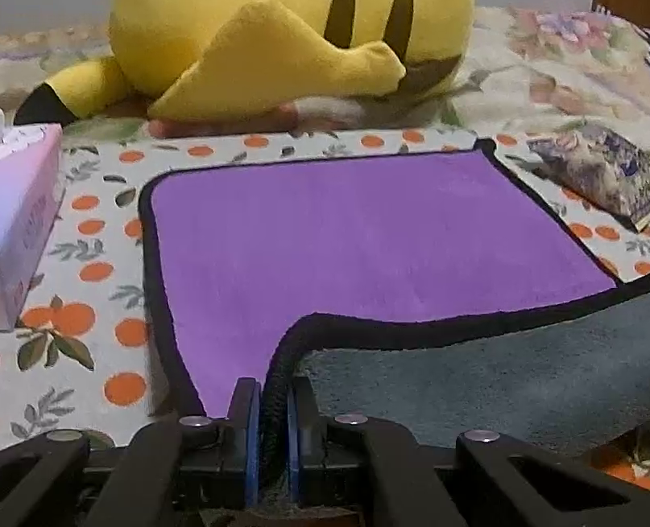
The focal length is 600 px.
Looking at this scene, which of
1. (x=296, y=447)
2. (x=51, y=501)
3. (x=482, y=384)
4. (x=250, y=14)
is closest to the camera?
(x=51, y=501)

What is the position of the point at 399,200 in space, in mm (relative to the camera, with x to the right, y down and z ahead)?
(55, -45, 433)

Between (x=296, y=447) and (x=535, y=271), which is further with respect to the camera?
(x=535, y=271)

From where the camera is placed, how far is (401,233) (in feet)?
1.29

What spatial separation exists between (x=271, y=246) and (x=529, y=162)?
27.3 centimetres

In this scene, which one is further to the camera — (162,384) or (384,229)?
(384,229)

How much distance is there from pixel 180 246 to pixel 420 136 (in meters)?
0.27

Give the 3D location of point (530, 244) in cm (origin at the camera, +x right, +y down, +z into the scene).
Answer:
(14.3, -1.3, 40.0)

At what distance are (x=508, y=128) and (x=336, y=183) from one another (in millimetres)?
279

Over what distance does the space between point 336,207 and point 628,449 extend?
250 millimetres

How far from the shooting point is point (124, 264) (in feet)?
1.15

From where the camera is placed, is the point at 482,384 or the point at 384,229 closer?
the point at 482,384

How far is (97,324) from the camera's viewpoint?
0.30m

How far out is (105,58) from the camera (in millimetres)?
584

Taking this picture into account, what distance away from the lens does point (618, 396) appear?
8.60 inches

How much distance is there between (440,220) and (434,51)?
0.854 ft

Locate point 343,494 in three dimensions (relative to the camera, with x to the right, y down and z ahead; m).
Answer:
(0.004, 0.040, 0.099)

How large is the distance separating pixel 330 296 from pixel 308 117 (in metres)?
0.29

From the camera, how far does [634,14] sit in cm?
158.3

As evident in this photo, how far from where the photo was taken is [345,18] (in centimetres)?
55.6

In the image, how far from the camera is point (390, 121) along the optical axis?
2.025 feet

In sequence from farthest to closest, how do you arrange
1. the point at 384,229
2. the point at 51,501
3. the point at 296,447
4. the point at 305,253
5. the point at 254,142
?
the point at 254,142 > the point at 384,229 > the point at 305,253 > the point at 296,447 > the point at 51,501

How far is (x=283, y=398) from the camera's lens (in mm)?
131
